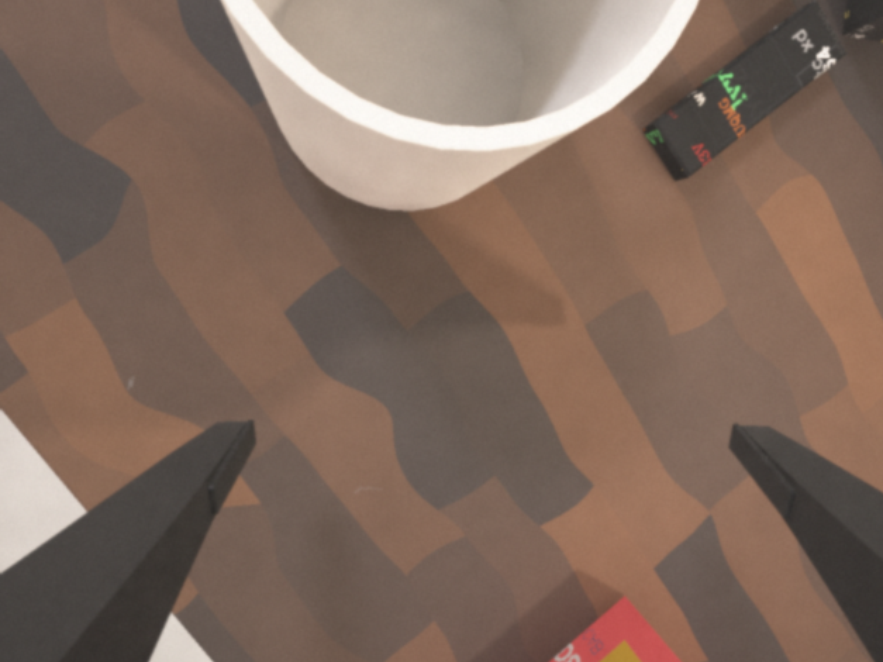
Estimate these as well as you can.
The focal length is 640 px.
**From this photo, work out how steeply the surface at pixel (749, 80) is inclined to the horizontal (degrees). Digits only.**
0

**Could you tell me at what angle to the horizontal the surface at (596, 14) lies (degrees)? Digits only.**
90

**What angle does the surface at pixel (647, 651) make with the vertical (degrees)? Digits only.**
0

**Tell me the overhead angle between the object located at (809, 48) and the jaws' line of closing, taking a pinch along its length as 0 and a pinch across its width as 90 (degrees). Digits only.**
38

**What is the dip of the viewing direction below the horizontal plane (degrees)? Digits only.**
80

